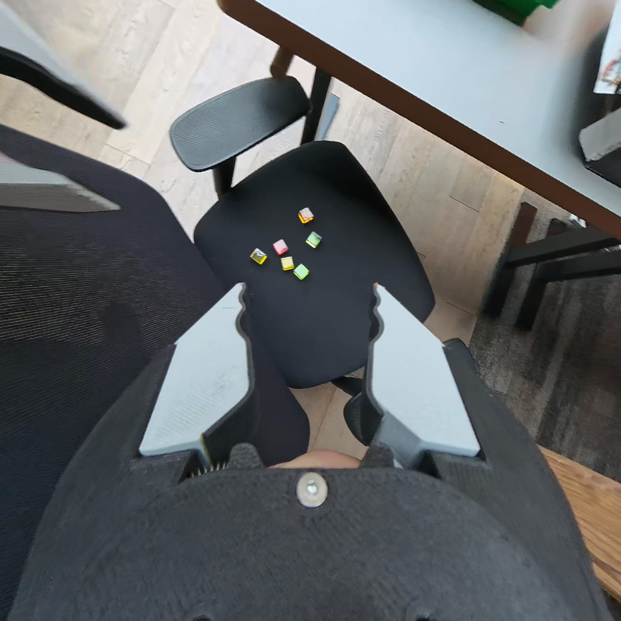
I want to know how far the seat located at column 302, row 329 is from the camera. 602 mm
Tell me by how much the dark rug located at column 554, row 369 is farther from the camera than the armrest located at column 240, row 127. 830 mm
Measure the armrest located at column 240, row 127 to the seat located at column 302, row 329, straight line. 398 mm
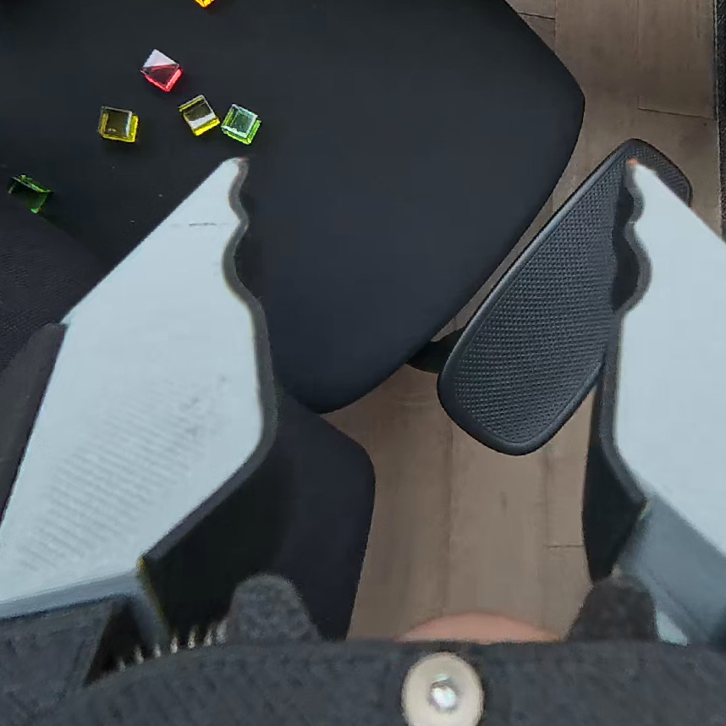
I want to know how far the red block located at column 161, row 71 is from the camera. 583 mm
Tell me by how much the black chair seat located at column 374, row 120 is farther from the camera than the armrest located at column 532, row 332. 157 mm
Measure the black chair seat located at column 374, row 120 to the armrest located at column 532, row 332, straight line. 280 mm
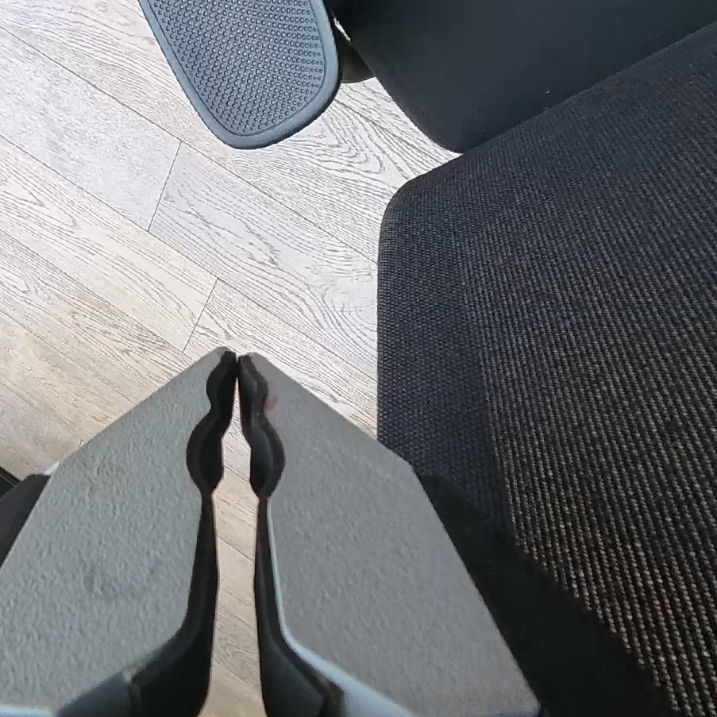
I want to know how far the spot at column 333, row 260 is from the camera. 1045 mm
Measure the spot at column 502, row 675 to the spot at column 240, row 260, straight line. 1052 mm
